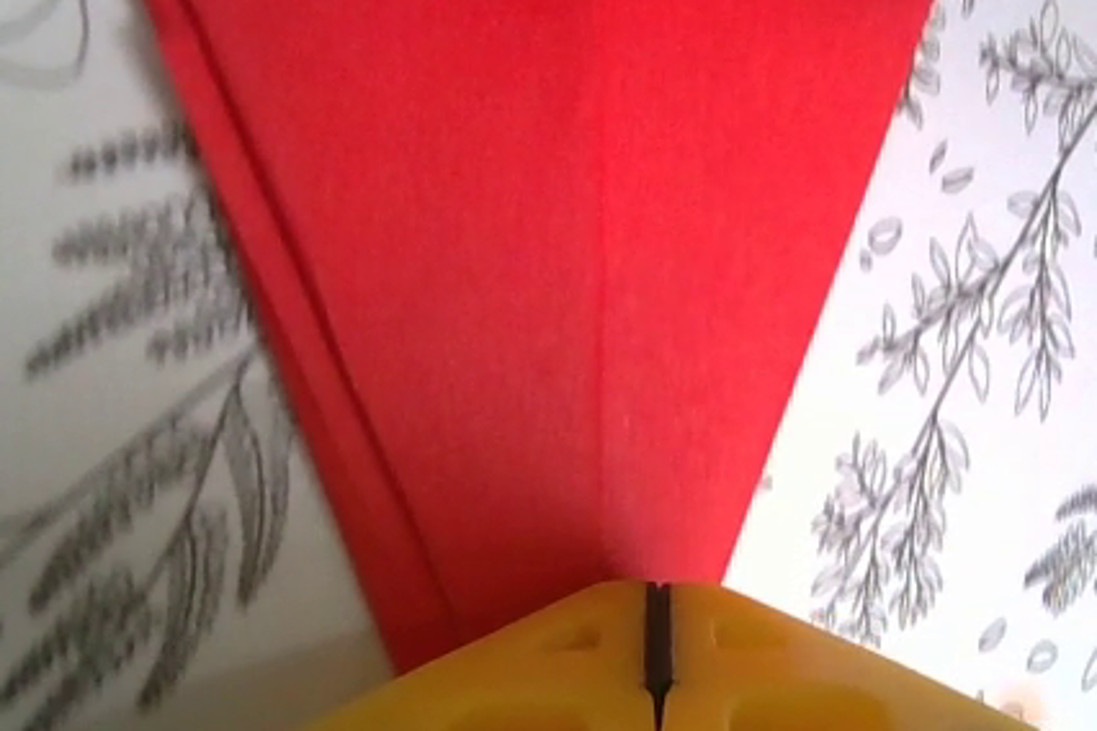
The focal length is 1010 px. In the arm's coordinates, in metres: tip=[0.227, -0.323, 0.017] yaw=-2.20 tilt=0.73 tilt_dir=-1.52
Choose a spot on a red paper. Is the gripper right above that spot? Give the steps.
Red paper: pixel (603, 217)
Spot straight below the gripper: (634, 624)
Error right in the picture ≈ -0.004 m
Error up in the picture ≈ 0.040 m
Picture right, in the arm's axes = (cos(yaw), sin(yaw)) = (cos(-2.20), sin(-2.20)) = (-0.589, -0.808)
Picture up, in the arm's axes = (-sin(yaw), cos(yaw)) = (0.808, -0.589)
Move = error right * picture right + error up * picture up = -0.004 * (-0.589, -0.808) + 0.040 * (0.808, -0.589) = (0.035, -0.020) m
New position = tip + move = (0.227, -0.323) + (0.035, -0.020) = (0.262, -0.343) m
Length of the move = sqrt(0.035^2 + (-0.020)^2) = 0.040 m
Lined up (within 0.02 m)? 0.040 >= 0.02, so no
